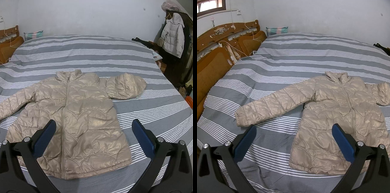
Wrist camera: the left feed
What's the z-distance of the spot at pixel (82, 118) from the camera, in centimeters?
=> 37.4 centimeters
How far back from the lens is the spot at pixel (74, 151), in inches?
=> 10.9 inches
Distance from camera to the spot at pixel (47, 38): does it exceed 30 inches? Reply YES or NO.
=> YES
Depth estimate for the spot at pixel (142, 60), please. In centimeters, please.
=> 103.6 centimeters
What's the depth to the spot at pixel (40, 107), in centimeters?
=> 39.3 centimeters
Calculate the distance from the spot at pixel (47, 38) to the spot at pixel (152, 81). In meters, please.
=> 1.464 meters
